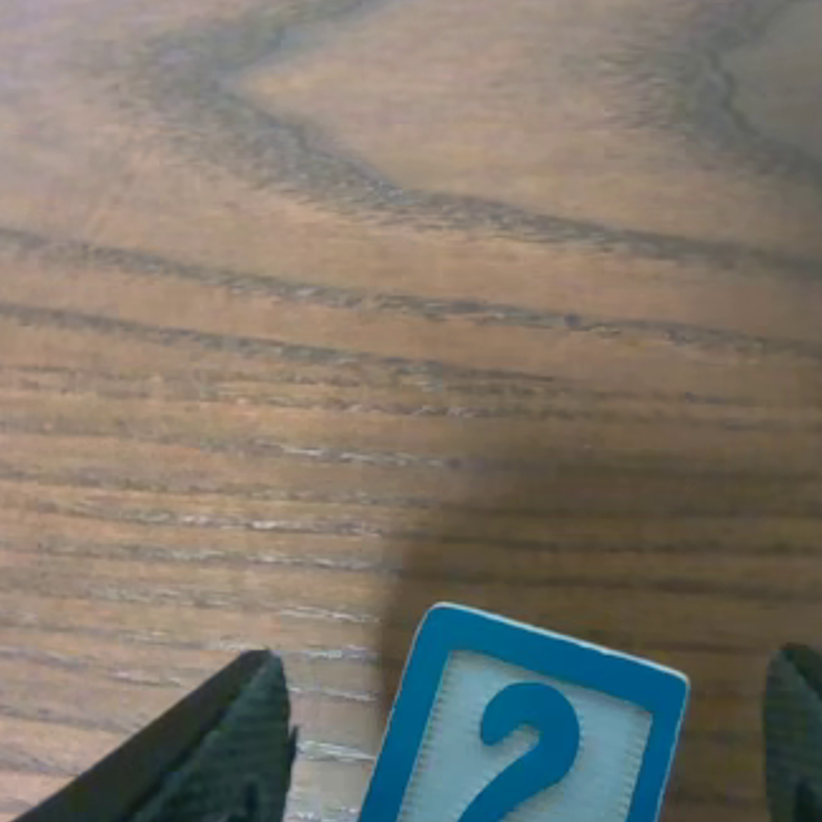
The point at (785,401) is 0.00 metres above the work surface.
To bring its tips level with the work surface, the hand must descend 0.02 metres.
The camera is 0.12 metres above the work surface.
